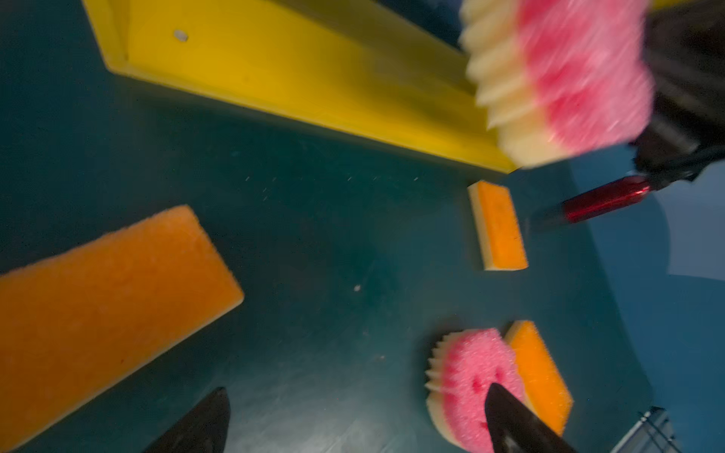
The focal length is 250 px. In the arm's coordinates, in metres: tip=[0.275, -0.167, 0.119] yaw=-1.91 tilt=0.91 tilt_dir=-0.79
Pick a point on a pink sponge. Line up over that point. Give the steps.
Pink sponge: at (472, 362)
Going straight down, the gripper lands at: (280, 372)
Offset right in the image ≈ 0.162 m
Offset up in the image ≈ 0.001 m
Image right, in the arm's axes = (cos(yaw), sin(yaw)) = (cos(-1.91), sin(-1.91)) = (-0.333, -0.943)
Image up, in the arm's axes = (-sin(yaw), cos(yaw)) = (0.943, -0.333)
Move = offset right × image right + offset up × image up = 0.162 × (-0.333, -0.943) + 0.001 × (0.943, -0.333) = (-0.053, -0.153) m
Target = tip + move = (0.275, -0.167) + (-0.053, -0.153) = (0.222, -0.320) m
Length of the move = √((-0.053)² + (-0.153)²) = 0.162 m
Lined up before moving (within 0.02 m)? 0.162 ≥ 0.02, so no
